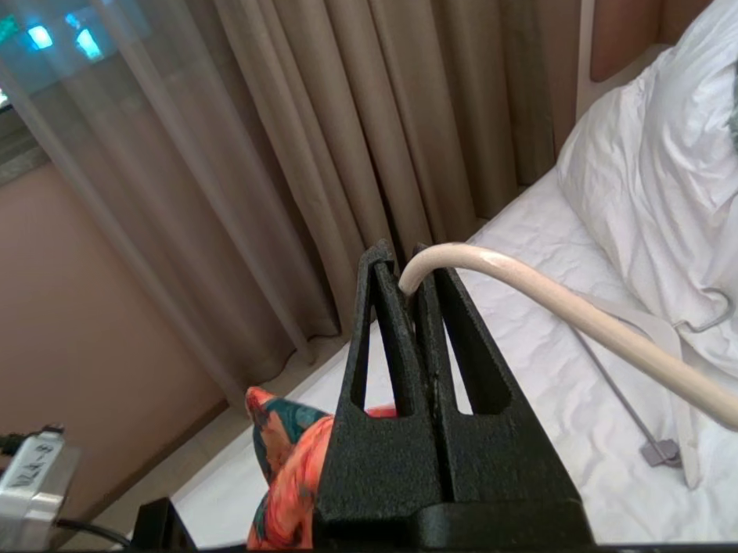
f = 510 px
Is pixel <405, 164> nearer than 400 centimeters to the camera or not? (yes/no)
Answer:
Yes.
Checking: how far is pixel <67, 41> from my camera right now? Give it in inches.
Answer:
46.7 inches.
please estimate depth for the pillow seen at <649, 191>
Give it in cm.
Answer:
94.9 centimeters.
